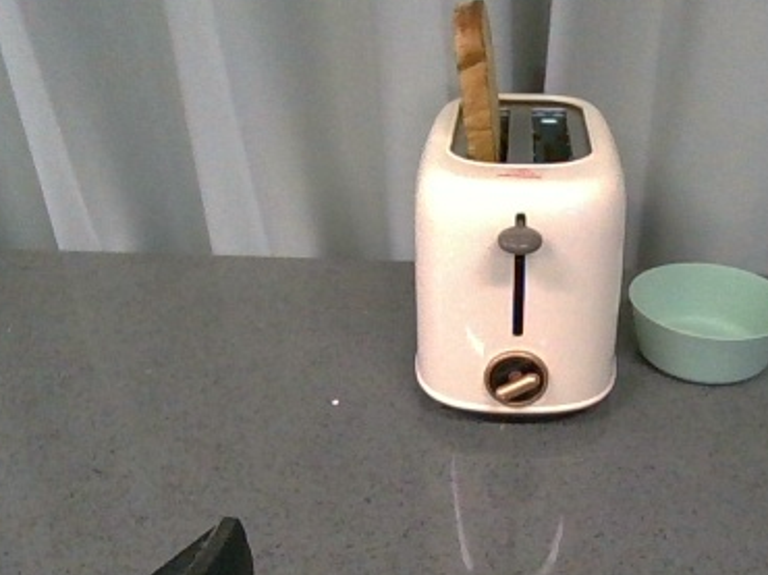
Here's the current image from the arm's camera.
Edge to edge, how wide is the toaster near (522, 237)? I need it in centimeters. 12.2 centimetres
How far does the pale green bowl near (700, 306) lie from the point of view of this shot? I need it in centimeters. 67.1 centimetres
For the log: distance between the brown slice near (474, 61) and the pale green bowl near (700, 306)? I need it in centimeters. 28.3 centimetres
